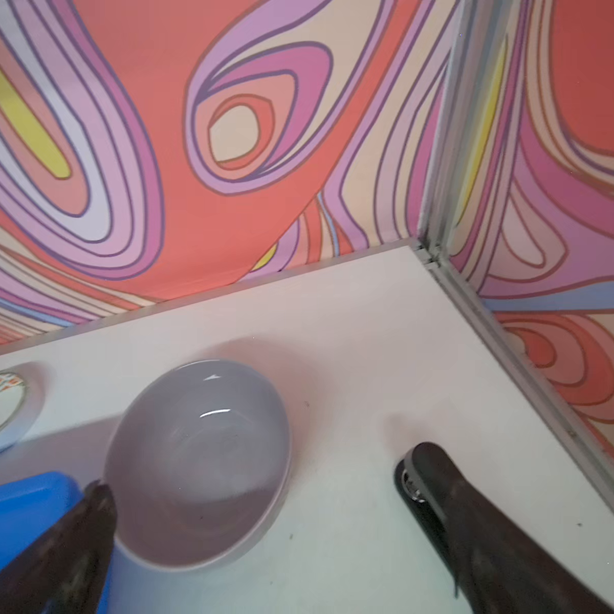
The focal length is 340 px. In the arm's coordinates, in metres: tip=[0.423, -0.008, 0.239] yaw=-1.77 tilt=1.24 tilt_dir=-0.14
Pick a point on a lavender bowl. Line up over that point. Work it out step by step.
Lavender bowl: at (197, 467)
Spot straight below the gripper: (325, 598)
Gap right in the image ≈ -0.113 m
Gap up in the image ≈ 0.094 m
Image right, in the arm's axes = (cos(yaw), sin(yaw)) = (cos(-1.77), sin(-1.77)) = (-0.198, -0.980)
Image up, in the arm's axes = (-sin(yaw), cos(yaw)) = (0.980, -0.198)
Move = gap right × image right + gap up × image up = -0.113 × (-0.198, -0.980) + 0.094 × (0.980, -0.198) = (0.114, 0.092) m
Goal = tip + move = (0.423, -0.008) + (0.114, 0.092) = (0.537, 0.084) m
Distance to move = √(0.114² + 0.092²) = 0.146 m
Lined up to begin with (within 0.02 m)? 0.146 ≥ 0.02, so no
